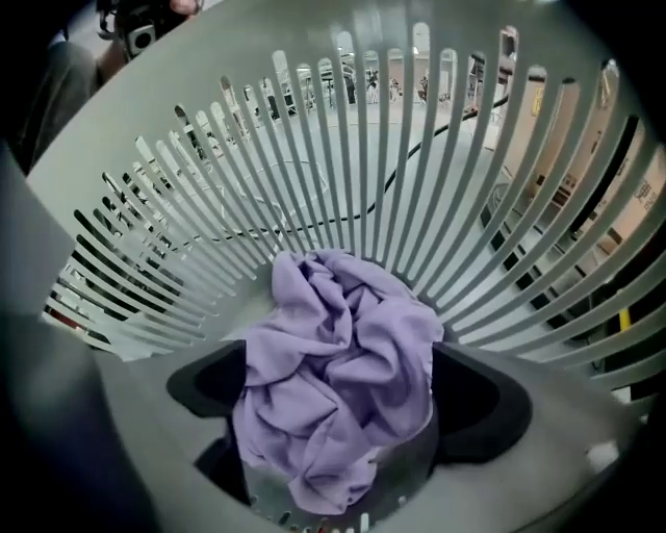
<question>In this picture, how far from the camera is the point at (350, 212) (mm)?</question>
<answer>It's 141 millimetres away.</answer>
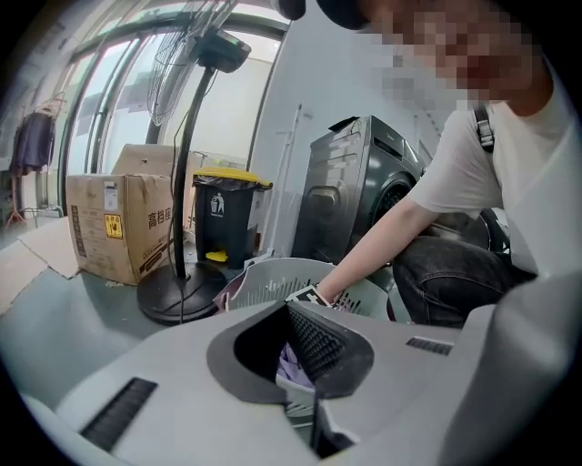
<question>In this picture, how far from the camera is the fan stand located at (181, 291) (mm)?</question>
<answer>It's 431 millimetres away.</answer>
